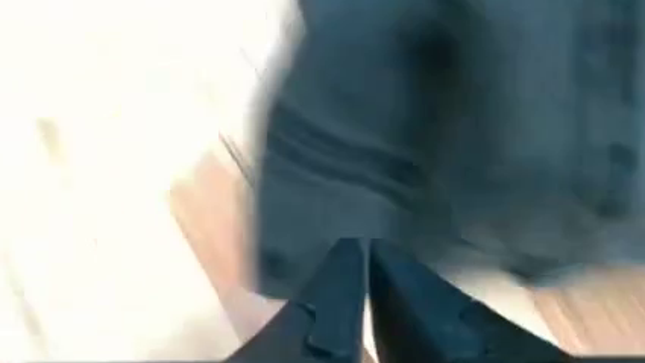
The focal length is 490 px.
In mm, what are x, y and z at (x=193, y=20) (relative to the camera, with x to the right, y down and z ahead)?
(-50, -62, 189)

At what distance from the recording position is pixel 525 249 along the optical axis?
0.153 metres

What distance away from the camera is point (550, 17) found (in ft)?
0.471

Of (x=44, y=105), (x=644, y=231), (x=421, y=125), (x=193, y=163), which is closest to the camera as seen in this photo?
(x=644, y=231)

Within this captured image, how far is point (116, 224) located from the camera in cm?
20.6

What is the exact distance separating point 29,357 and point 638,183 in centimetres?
25.5

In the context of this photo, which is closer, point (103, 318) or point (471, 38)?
point (471, 38)

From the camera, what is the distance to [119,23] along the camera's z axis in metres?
0.201

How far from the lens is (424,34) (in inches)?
6.34

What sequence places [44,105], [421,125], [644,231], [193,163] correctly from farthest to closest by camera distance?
[44,105] > [193,163] > [421,125] > [644,231]

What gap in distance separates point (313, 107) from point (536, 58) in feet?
0.245

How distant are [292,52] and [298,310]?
122mm

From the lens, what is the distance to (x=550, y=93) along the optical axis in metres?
0.146

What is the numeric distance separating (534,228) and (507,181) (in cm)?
1.6

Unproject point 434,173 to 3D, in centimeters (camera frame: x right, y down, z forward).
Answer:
(3.7, -0.3, 16.4)

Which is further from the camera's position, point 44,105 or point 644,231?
point 44,105

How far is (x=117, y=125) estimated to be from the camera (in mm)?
204

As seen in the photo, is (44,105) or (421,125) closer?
(421,125)

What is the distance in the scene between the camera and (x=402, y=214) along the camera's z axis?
0.169 m

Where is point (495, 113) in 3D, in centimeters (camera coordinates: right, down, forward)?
(5.4, -2.1, 15.2)

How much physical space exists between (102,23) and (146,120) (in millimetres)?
46

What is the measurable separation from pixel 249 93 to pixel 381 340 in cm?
11.6

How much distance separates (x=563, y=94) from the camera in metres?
0.144
